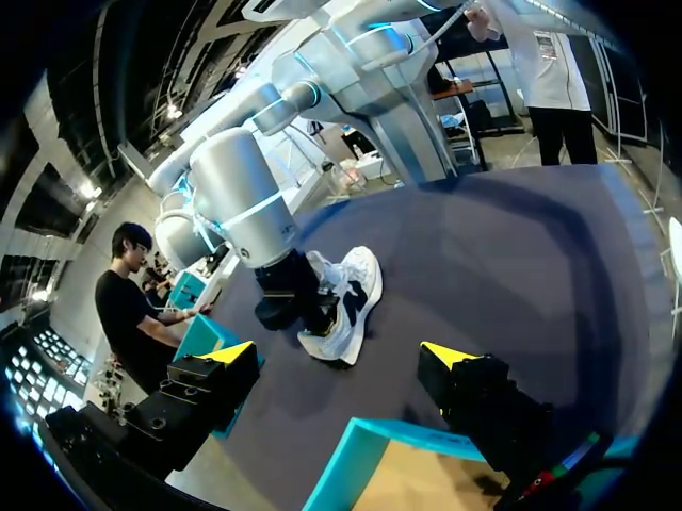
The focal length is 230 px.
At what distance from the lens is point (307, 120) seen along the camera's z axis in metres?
2.996

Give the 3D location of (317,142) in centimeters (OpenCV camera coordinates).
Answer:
(-34.4, -185.7, 317.2)

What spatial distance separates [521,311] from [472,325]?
95 millimetres

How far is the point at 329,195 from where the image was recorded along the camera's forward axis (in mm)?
3010

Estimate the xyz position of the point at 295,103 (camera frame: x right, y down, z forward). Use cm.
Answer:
(-14.5, -52.5, 61.2)

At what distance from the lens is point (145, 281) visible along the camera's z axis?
3.747 meters

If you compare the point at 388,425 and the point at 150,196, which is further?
the point at 150,196

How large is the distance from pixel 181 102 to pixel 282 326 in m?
6.380

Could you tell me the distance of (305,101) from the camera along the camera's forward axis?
660mm

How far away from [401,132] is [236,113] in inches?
25.33

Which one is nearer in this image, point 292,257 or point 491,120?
point 292,257

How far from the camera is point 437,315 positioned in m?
0.383

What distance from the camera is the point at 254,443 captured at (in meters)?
0.395

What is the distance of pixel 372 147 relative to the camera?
2532 mm

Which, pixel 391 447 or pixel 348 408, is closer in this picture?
pixel 391 447

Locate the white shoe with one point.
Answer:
(343, 309)

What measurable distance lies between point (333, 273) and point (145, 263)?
611.4 cm

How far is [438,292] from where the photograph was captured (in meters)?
0.412
